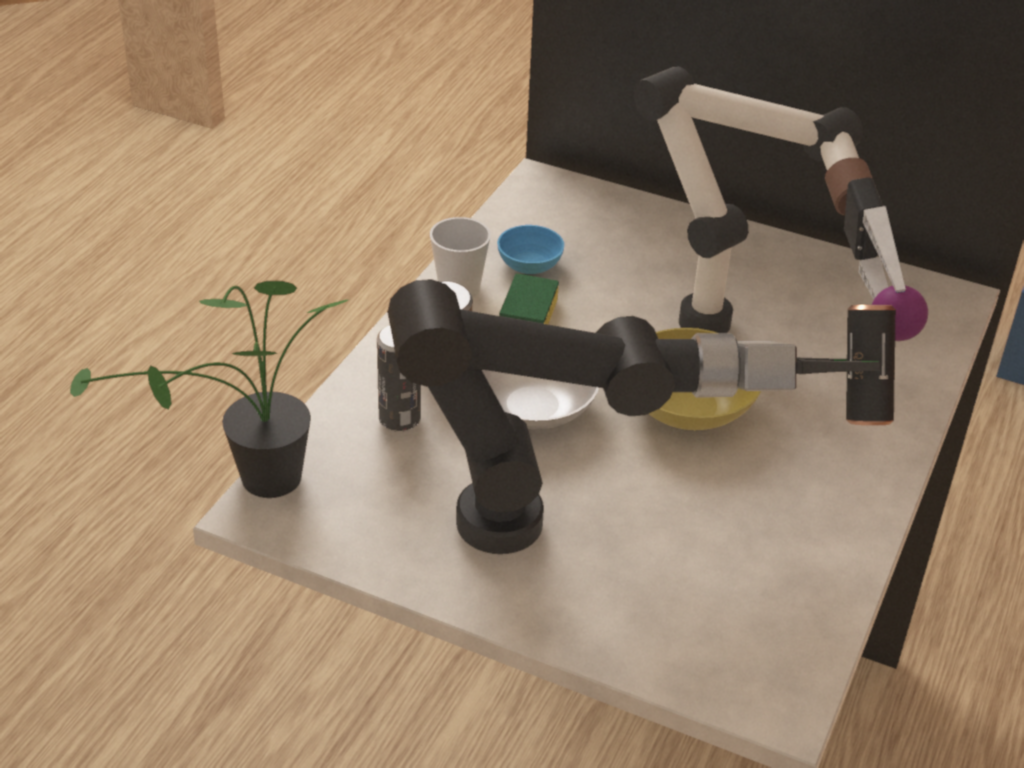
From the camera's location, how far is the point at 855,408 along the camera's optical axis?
5.740ft

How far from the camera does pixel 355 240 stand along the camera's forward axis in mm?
3754

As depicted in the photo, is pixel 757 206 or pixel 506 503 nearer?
pixel 506 503

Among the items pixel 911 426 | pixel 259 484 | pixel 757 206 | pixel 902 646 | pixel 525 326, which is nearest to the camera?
pixel 525 326

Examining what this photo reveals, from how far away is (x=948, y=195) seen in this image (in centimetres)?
220.6

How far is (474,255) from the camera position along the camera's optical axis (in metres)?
2.10

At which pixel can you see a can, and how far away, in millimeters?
(395, 389), 1895 millimeters

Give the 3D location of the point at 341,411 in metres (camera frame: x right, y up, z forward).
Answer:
(-0.215, -0.035, 1.970)

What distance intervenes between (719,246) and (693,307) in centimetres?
12.6

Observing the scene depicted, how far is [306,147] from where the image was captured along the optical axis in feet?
13.36

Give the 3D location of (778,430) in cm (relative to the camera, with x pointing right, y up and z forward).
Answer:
(33.6, -5.9, 197.2)

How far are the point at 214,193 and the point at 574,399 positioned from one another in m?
2.13

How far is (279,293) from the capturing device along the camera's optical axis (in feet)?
5.65

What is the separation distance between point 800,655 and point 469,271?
0.72 meters

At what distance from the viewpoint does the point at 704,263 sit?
2050 millimetres

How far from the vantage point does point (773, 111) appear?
6.573ft

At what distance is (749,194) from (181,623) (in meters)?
1.28

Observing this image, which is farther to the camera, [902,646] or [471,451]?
[902,646]
